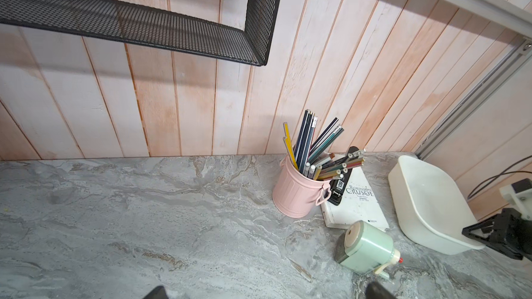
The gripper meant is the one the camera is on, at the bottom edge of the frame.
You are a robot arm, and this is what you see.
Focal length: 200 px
The horizontal offset in the image from the tool tip to the green pencil sharpener located at (366, 252) is 16 centimetres right.
The picture puts the green pencil sharpener located at (366, 252) at a depth of 32 centimetres.
